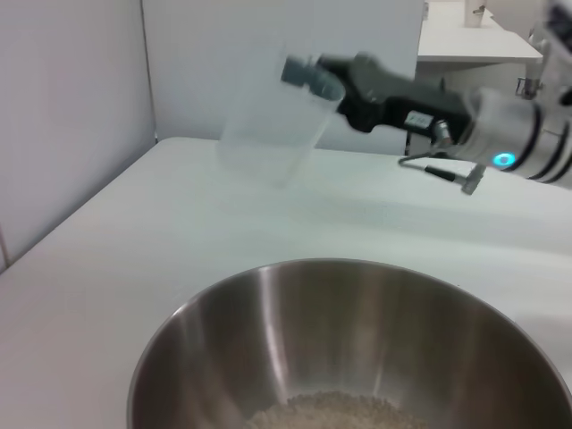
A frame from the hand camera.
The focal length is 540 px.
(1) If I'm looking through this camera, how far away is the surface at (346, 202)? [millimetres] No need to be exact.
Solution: It's roughly 648 millimeters from the lens.
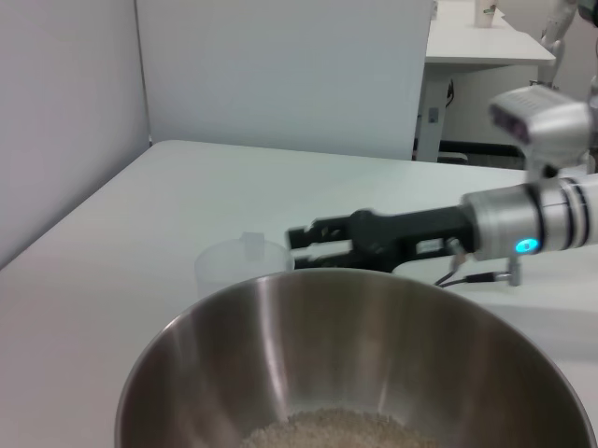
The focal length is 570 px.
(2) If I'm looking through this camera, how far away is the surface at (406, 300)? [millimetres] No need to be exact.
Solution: It's roughly 365 millimeters from the lens.
